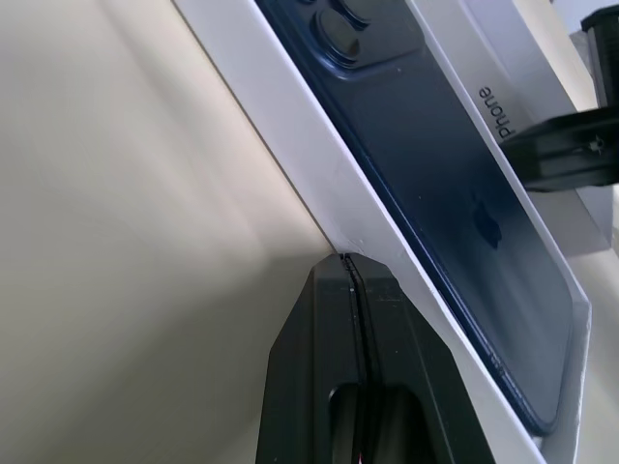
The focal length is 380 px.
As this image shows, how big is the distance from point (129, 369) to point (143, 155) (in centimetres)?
4.3

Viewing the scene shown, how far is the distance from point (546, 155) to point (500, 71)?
63 mm

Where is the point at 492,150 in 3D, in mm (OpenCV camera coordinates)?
(70, -32, 146)

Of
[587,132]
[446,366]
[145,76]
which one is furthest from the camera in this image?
[587,132]

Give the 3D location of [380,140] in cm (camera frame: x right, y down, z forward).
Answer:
(1.7, -2.3, 9.4)

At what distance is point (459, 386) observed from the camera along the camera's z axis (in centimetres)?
5.9

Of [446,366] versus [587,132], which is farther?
[587,132]

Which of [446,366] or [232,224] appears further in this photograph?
[232,224]

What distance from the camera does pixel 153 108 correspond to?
0.085m

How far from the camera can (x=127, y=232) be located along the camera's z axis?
0.074 metres

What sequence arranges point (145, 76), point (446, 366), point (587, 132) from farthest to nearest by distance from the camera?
point (587, 132) → point (145, 76) → point (446, 366)

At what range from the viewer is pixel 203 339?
0.076 meters

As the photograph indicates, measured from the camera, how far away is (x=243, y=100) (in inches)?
3.83

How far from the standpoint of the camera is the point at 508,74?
0.635ft

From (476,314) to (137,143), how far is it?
0.088 meters

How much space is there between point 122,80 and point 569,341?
161mm

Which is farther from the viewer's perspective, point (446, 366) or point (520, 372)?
point (520, 372)

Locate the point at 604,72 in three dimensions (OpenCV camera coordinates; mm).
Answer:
(124, -68, 159)

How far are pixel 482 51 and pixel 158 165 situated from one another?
182mm

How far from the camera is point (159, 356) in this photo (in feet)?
0.233

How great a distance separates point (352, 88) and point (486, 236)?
5.8cm

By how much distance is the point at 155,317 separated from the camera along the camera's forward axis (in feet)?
0.238

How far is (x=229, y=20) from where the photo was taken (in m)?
0.091
